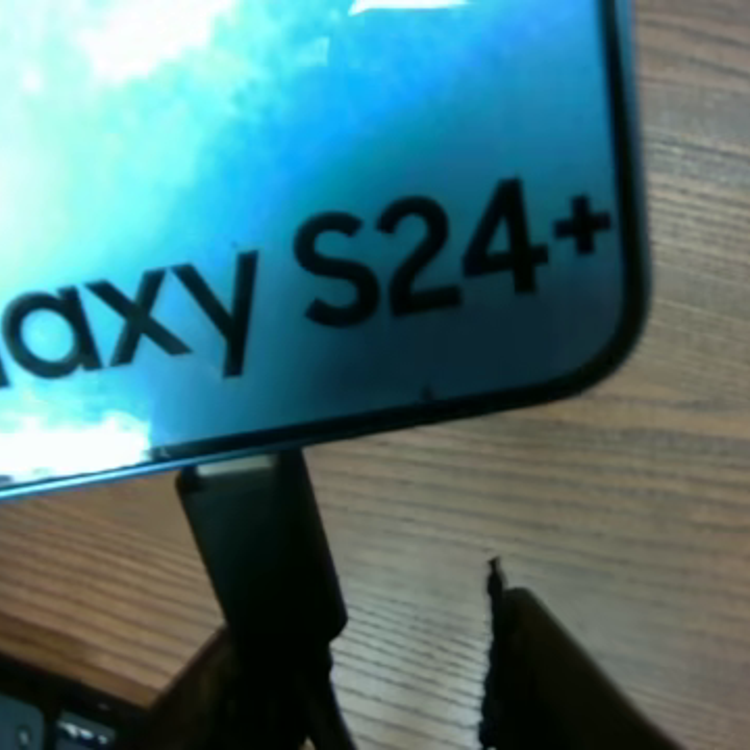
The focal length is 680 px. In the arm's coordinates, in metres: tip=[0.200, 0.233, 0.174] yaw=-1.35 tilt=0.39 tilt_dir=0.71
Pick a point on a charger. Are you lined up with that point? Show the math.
Charger: pixel (259, 551)
Going straight down, the gripper lands at: (495, 418)
Error right in the picture ≈ -0.008 m
Error up in the picture ≈ 0.021 m, after correcting for the viewing angle (in raw pixels, the point is below the landing spot)
Picture right, in the arm's axes = (cos(yaw), sin(yaw)) = (cos(-1.35), sin(-1.35)) = (0.219, -0.976)
Picture up, in the arm's axes = (-sin(yaw), cos(yaw)) = (0.976, 0.219)
Move = error right × picture right + error up × picture up = -0.008 × (0.219, -0.976) + 0.021 × (0.976, 0.219) = (0.019, 0.012) m
New position = tip + move = (0.200, 0.233) + (0.019, 0.012) = (0.219, 0.245) m
Distance to move = √(0.019² + 0.012²) = 0.022 m
Lined up (within 0.02 m)? 0.022 ≥ 0.02, so no
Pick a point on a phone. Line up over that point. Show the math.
Phone: pixel (209, 232)
Going straight down, the gripper lands at: (495, 418)
Error right in the picture ≈ -0.006 m
Error up in the picture ≈ 0.048 m
Picture right, in the arm's axes = (cos(yaw), sin(yaw)) = (cos(-1.35), sin(-1.35)) = (0.219, -0.976)
Picture up, in the arm's axes = (-sin(yaw), cos(yaw)) = (0.976, 0.219)
Move = error right × picture right + error up × picture up = -0.006 × (0.219, -0.976) + 0.048 × (0.976, 0.219) = (0.046, 0.016) m
New position = tip + move = (0.200, 0.233) + (0.046, 0.016) = (0.246, 0.249) m
Distance to move = √(0.046² + 0.016²) = 0.049 m
Lined up already (within 0.02 m)? 0.049 ≥ 0.02, so no
